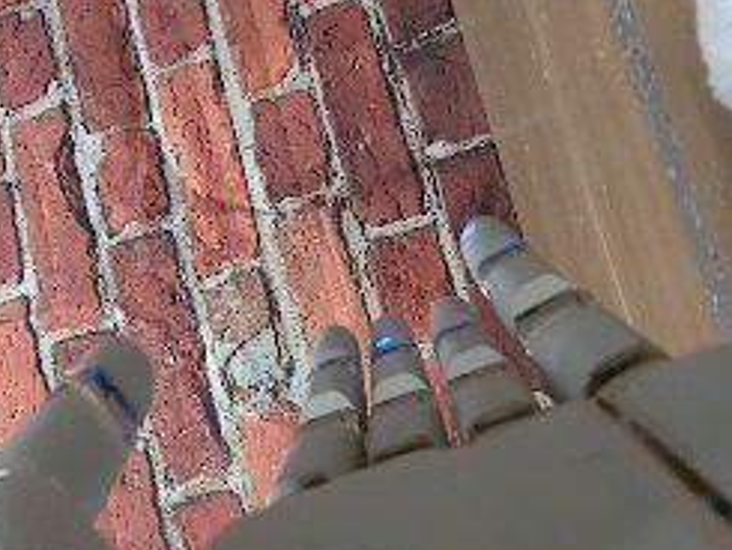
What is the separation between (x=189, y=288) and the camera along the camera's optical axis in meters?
0.549

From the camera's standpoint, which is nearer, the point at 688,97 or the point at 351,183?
the point at 688,97

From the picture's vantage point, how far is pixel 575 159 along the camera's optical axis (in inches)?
14.51

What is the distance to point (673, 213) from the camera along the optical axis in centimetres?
27.3

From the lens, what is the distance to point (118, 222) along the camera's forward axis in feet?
1.833

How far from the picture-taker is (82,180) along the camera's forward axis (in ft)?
1.857

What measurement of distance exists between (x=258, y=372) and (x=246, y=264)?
0.082 meters

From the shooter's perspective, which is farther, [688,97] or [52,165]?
[52,165]

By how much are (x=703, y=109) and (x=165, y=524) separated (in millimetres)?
475

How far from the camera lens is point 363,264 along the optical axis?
54.1cm

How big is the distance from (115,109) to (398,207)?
0.264 m

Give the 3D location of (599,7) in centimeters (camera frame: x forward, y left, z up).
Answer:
(28.8, -9.4, 10.1)

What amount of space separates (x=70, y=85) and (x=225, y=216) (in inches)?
7.33

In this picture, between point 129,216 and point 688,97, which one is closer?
point 688,97

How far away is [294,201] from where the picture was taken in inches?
21.77

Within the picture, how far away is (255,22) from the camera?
0.580 m

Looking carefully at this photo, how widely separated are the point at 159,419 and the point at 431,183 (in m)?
0.286

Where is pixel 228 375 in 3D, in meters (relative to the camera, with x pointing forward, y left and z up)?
(0.539, 0.115, -0.076)

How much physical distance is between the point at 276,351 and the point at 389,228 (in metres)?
0.129

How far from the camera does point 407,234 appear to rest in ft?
1.778

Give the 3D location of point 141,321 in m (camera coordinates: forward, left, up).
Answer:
(0.546, 0.191, -0.036)
